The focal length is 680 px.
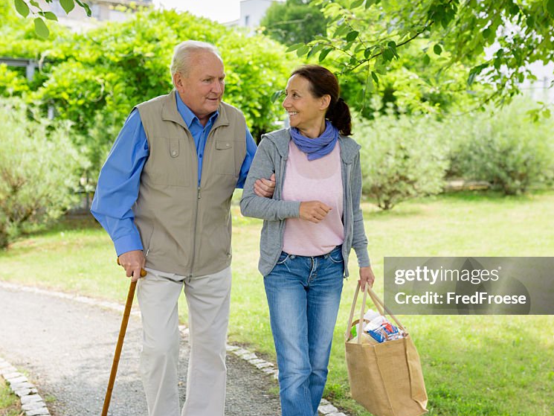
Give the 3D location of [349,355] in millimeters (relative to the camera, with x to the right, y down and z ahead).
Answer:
(351, 715, 3321)

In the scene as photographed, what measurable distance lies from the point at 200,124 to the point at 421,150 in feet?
38.7

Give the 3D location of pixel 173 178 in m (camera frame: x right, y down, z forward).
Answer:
(-0.51, -0.15, 3.40)

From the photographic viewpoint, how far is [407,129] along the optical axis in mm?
14918

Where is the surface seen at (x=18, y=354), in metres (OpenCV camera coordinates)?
(-2.10, 1.19, 5.70)

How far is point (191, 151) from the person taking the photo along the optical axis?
3.43 m

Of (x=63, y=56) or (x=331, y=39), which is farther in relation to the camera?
(x=63, y=56)

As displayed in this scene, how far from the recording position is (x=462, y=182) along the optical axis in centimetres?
2110

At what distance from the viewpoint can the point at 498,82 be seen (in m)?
6.30

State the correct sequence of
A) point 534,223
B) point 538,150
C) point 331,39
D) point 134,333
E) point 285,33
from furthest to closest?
point 285,33
point 538,150
point 534,223
point 134,333
point 331,39

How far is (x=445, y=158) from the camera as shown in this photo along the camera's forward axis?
55.1 ft

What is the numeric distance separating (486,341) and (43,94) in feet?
32.6

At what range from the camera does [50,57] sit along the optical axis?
13.8 meters

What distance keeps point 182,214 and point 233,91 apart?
34.5 feet

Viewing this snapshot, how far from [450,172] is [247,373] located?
15.1 meters

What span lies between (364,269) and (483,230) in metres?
9.50

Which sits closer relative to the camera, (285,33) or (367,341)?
(367,341)

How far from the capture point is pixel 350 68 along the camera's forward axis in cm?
433

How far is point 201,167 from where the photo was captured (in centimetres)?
346

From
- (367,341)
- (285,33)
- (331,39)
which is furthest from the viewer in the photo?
(285,33)

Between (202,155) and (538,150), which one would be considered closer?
(202,155)

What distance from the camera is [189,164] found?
3.42 meters

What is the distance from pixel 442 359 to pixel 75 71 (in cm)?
983
